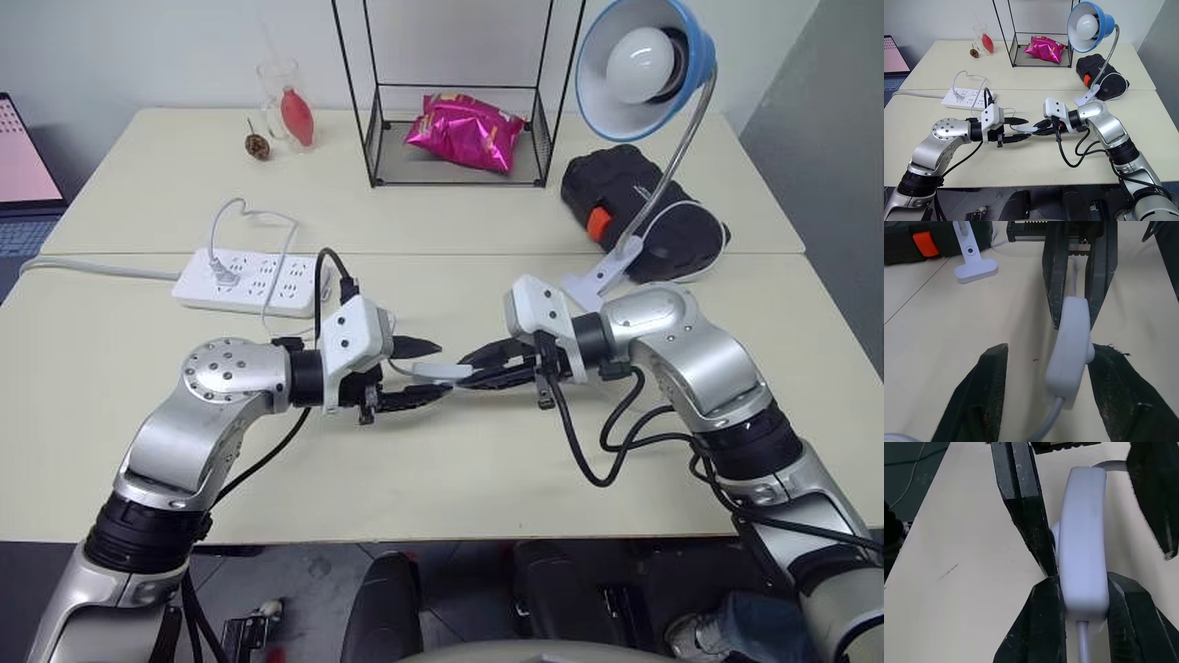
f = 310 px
**Question:** depth of the point at (1079, 650)
**Answer:** 8.4 centimeters

**Question:** how much farther is the switch located at (1084, 535) compared to the point at (1167, 621)
**Answer:** 2.0 centimeters

**Question:** Estimate the distance between the camera and the point at (1004, 486).
**Answer:** 11.7 centimeters

**Question:** Estimate the true distance between the point at (1004, 486) and the switch located at (1084, 535).
**Answer:** 4.2 centimeters

